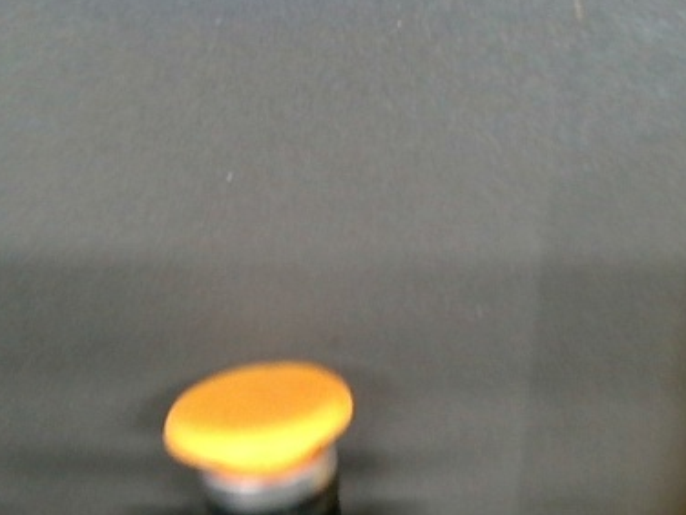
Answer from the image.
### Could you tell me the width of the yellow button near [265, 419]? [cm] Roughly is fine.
About 4 cm

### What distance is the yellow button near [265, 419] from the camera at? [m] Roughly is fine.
About 0.15 m

